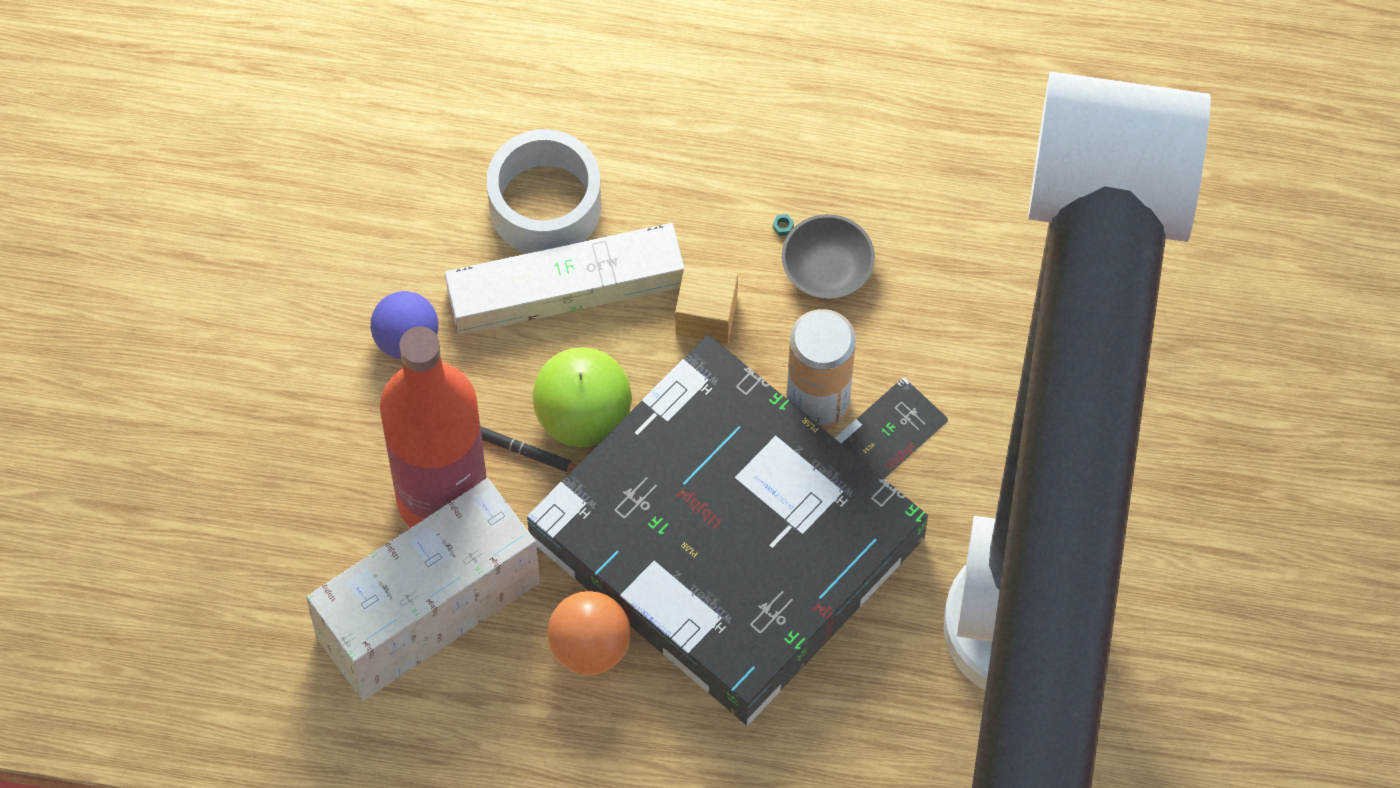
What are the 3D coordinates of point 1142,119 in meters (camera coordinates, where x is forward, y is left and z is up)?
(2.512, -0.281, 0.174)

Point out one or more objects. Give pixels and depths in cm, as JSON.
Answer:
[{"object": "pen", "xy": [527, 450], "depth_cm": 326.2}, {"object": "can", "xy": [821, 366], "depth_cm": 316.0}]

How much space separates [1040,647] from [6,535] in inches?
43.51

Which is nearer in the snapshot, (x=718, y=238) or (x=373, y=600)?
(x=373, y=600)

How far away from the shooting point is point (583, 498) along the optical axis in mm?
3198

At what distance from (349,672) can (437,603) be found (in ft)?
0.322

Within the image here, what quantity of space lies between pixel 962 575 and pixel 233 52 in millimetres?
792

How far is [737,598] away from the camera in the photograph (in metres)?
3.164

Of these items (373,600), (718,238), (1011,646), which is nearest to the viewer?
(1011,646)

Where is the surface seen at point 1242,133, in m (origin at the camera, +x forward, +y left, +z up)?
(3.393, -0.465, 0.224)

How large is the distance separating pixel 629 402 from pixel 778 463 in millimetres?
135

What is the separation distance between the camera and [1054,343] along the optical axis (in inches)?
98.65

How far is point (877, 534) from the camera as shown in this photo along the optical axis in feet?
10.453

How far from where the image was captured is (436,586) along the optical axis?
312.4 cm

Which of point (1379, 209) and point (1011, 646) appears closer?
point (1011, 646)

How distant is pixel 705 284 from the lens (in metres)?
3.285

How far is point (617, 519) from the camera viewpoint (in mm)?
3191

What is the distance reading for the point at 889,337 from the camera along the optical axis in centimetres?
331.5
